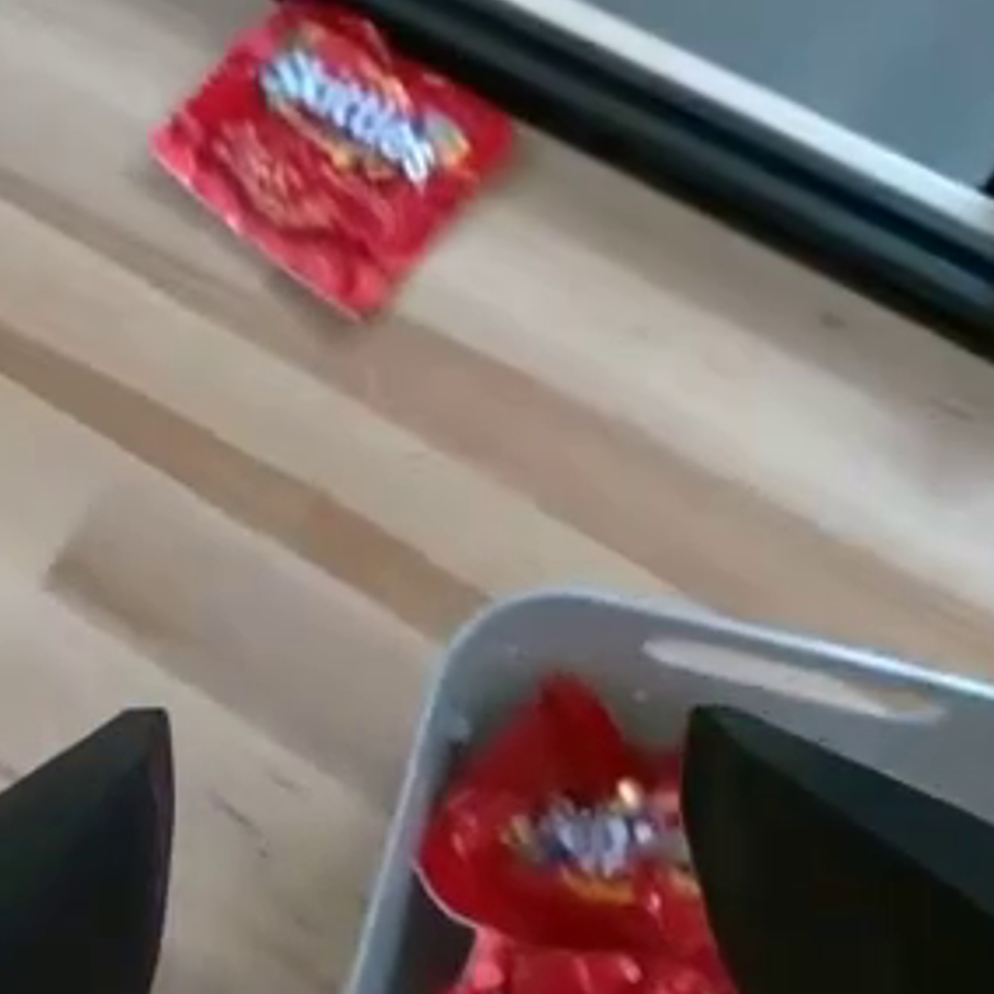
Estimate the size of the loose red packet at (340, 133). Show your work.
Actual span ≈ 7.0 cm
Endpoints: (248, 244), (405, 56)
Apparent span = √((405 - 248)² + (244 - 56)²) = 245 px
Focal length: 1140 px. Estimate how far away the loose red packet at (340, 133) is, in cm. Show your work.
Distance from the camera = focal length × actual span / apparent span = 1140 × 7.0 / 245 = 32.6 cm
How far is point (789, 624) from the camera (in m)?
0.287
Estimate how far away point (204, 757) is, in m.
0.291
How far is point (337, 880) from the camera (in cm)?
28.1
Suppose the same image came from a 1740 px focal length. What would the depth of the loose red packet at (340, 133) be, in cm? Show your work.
Distance from the camera = focal length × actual span / apparent span = 1740 × 7.0 / 245 = 49.7 cm
